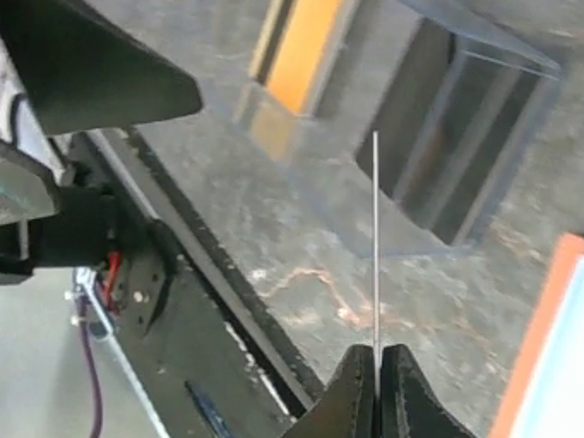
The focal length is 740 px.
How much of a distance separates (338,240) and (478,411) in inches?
4.83

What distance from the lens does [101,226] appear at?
58.1cm

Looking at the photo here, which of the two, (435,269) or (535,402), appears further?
(435,269)

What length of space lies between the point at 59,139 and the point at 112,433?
0.263m

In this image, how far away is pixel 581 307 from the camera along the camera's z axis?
0.266 meters

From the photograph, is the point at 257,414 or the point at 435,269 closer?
the point at 435,269

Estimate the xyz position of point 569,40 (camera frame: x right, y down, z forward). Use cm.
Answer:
(11.0, -7.1, 28.6)

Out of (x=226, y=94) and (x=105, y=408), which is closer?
(x=226, y=94)

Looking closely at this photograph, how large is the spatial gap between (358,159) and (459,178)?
0.227ft

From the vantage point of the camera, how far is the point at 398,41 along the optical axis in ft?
1.187

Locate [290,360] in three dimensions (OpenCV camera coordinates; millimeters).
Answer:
(0, 83, 430)

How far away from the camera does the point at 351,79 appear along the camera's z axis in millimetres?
389

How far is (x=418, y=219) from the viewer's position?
13.75 inches

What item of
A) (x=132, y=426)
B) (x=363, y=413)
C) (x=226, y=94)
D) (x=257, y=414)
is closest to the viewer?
(x=363, y=413)

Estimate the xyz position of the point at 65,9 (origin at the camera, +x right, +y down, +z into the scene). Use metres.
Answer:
(-0.082, -0.077, 0.292)

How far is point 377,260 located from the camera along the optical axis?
1.207 ft

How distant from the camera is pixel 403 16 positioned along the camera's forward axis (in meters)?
0.359

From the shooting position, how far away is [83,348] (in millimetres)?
667

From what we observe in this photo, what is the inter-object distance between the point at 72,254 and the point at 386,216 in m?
0.290

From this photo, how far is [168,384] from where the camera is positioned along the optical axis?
21.06 inches

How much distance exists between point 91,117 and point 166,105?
35 mm

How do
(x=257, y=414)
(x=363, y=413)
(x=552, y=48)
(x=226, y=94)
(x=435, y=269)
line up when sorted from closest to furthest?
(x=363, y=413) → (x=552, y=48) → (x=435, y=269) → (x=257, y=414) → (x=226, y=94)

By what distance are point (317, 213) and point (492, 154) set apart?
0.123m
